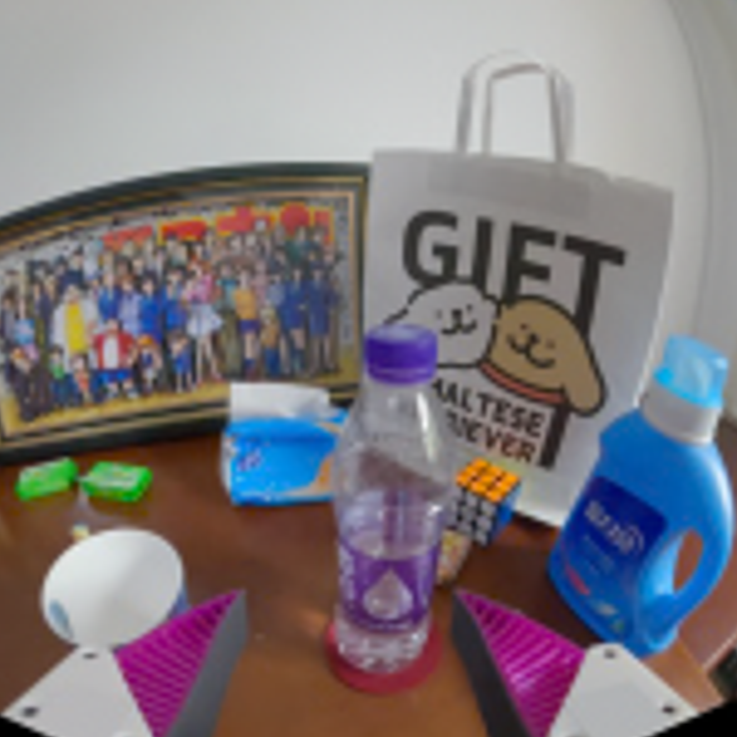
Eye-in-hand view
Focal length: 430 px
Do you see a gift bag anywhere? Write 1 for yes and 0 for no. 1
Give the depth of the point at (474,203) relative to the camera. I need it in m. 0.358 m.
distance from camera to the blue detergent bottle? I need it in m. 0.234 m.
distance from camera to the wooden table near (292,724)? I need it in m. 0.203 m.
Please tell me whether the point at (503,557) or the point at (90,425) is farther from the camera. The point at (90,425).
